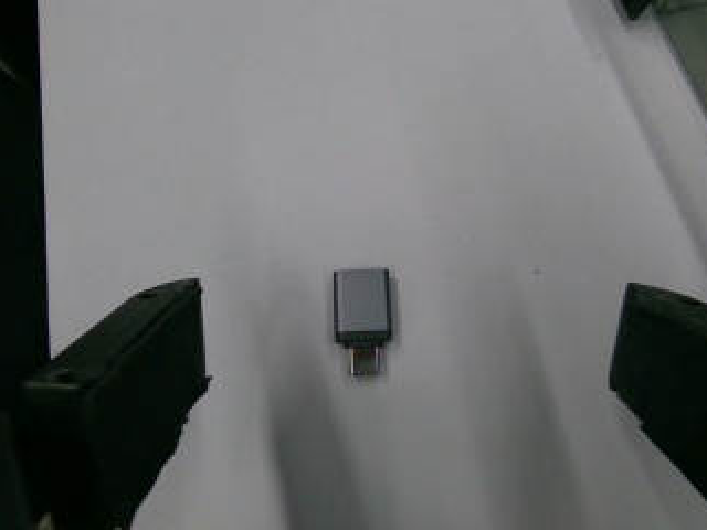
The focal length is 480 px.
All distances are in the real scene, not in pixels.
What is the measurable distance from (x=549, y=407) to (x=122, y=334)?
0.098 meters

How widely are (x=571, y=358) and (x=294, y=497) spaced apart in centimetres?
7.7

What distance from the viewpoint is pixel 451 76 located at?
5.79 inches

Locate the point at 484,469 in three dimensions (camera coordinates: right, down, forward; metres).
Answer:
(0.032, 0.049, 0.115)

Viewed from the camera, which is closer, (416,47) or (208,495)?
(208,495)

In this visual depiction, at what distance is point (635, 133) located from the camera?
13.8cm

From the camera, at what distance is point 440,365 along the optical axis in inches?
4.82

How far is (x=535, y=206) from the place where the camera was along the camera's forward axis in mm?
133

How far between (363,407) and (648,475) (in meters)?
0.069

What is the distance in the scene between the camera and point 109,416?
60mm

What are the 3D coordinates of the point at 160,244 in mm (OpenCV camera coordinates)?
(-55, -6, 137)

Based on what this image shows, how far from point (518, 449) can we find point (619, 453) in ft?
0.079

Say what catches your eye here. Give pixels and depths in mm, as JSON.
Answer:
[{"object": "small adapter", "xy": [363, 305], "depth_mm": 121}]

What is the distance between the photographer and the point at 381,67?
0.490 feet

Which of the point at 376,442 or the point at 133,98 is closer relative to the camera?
the point at 376,442

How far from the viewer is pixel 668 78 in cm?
14.2

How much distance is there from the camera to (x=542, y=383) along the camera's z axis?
4.71 inches
